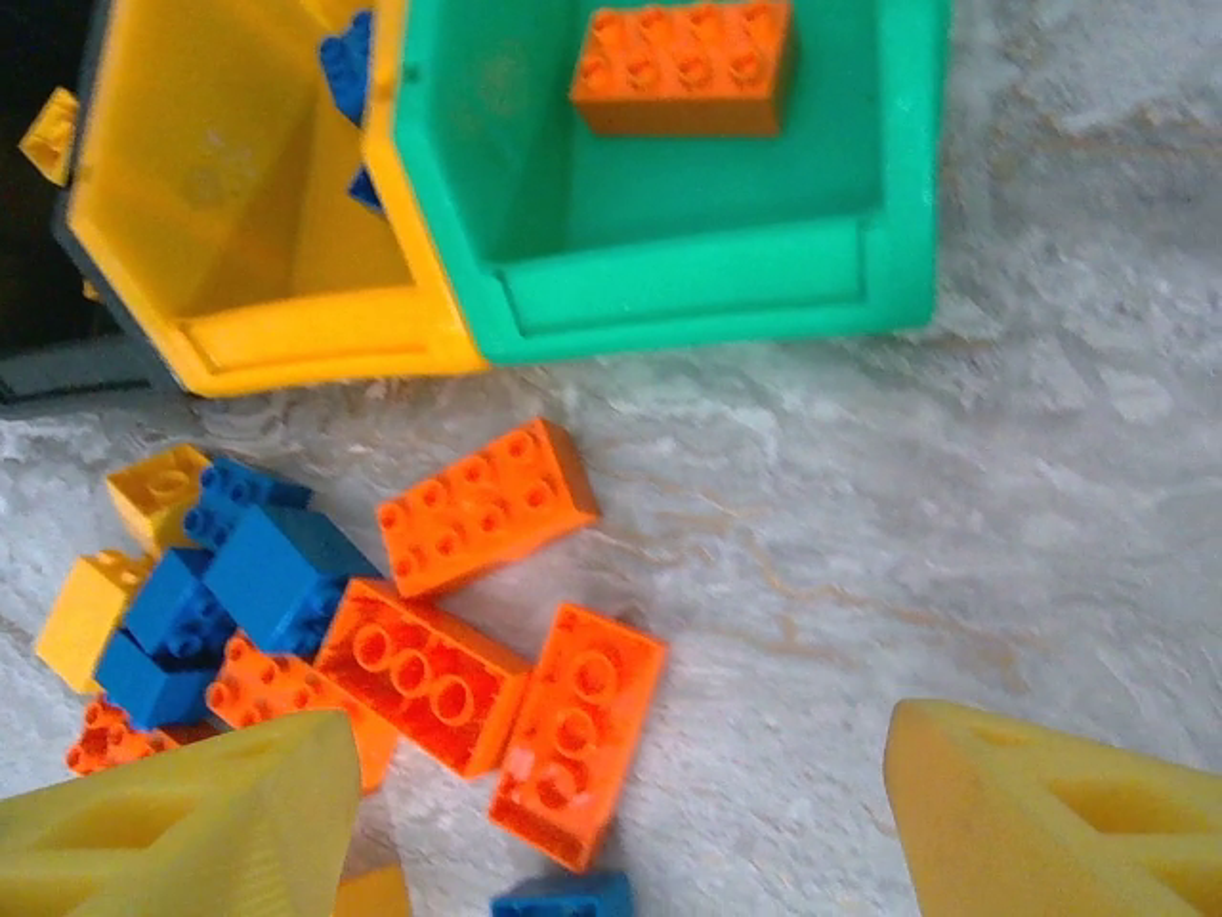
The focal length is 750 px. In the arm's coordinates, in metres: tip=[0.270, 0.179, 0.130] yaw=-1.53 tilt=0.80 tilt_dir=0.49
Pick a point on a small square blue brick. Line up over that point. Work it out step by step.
Small square blue brick: pixel (159, 696)
Where the gripper would land: (799, 696)
Error right in the image ≈ -0.201 m
Error up in the image ≈ 0.000 m
Image right, in the arm's axes = (cos(yaw), sin(yaw)) = (cos(-1.53), sin(-1.53)) = (0.041, -0.999)
Image up, in the arm's axes = (-sin(yaw), cos(yaw)) = (0.999, 0.041)
Move = error right × image right + error up × image up = -0.201 × (0.041, -0.999) + 0.000 × (0.999, 0.041) = (-0.008, 0.201) m
Goal = tip + move = (0.270, 0.179) + (-0.008, 0.201) = (0.262, 0.380) m
Distance to move = √((-0.008)² + 0.201²) = 0.201 m
Already lined up (within 0.02 m)? 0.201 ≥ 0.02, so no
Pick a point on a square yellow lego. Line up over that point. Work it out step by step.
Square yellow lego: pixel (104, 581)
Where the gripper would land: (799, 696)
Error right in the image ≈ -0.232 m
Error up in the image ≈ 0.039 m
Image right, in the arm's axes = (cos(yaw), sin(yaw)) = (cos(-1.53), sin(-1.53)) = (0.041, -0.999)
Image up, in the arm's axes = (-sin(yaw), cos(yaw)) = (0.999, 0.041)
Move = error right × image right + error up × image up = -0.232 × (0.041, -0.999) + 0.039 × (0.999, 0.041) = (0.029, 0.233) m
Goal = tip + move = (0.270, 0.179) + (0.029, 0.233) = (0.299, 0.412) m
Distance to move = √(0.029² + 0.233²) = 0.235 m
Already lined up (within 0.02 m)? 0.235 ≥ 0.02, so no
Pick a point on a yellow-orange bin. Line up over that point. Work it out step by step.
Yellow-orange bin: pixel (214, 211)
Where the gripper would land: (799, 696)
Error right in the image ≈ -0.180 m
Error up in the image ≈ 0.164 m
Image right, in the arm's axes = (cos(yaw), sin(yaw)) = (cos(-1.53), sin(-1.53)) = (0.041, -0.999)
Image up, in the arm's axes = (-sin(yaw), cos(yaw)) = (0.999, 0.041)
Move = error right × image right + error up × image up = -0.180 × (0.041, -0.999) + 0.164 × (0.999, 0.041) = (0.156, 0.187) m
Goal = tip + move = (0.270, 0.179) + (0.156, 0.187) = (0.426, 0.366) m
Distance to move = √(0.156² + 0.187²) = 0.244 m
Already lined up (within 0.02 m)? 0.244 ≥ 0.02, so no
